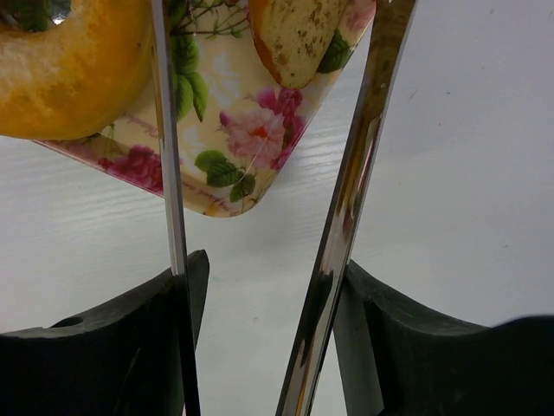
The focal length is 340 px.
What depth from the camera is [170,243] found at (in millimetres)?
193

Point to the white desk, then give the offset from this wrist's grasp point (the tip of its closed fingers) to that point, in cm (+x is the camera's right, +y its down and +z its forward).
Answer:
(449, 173), offset (10.4, -4.0, 4.8)

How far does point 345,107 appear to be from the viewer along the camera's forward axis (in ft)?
0.56

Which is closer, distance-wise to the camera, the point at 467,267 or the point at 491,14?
the point at 491,14

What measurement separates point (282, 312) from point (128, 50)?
0.591 ft

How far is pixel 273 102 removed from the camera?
0.16m

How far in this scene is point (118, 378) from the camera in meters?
0.07

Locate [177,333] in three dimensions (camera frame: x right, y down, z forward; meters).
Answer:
(-0.031, 0.037, 0.103)

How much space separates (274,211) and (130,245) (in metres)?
0.09

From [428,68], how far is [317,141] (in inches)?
2.56

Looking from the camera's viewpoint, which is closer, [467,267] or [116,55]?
[116,55]

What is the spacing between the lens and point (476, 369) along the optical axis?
0.137 ft

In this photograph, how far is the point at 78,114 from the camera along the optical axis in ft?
0.40

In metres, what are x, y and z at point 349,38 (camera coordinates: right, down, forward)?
(0.030, -0.073, 0.144)

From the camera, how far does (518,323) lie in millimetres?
34

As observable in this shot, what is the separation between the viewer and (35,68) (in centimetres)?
11.3

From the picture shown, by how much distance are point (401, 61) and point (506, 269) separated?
171 millimetres

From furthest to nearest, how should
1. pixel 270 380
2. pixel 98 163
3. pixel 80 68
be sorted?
pixel 270 380 > pixel 98 163 > pixel 80 68
